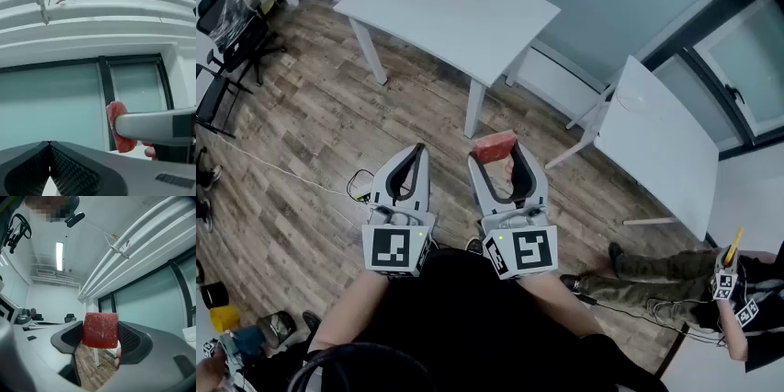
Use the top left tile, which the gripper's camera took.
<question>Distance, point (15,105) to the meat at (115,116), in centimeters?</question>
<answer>151.2 cm.</answer>
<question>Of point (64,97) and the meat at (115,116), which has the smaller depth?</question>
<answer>The meat at (115,116).</answer>
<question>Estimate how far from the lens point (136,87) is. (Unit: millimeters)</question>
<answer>1664 mm.</answer>
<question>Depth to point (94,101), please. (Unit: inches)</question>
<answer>59.6 in.</answer>
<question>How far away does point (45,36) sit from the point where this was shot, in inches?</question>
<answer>44.3 in.</answer>
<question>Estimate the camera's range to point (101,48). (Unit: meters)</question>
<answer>1.329 m.</answer>
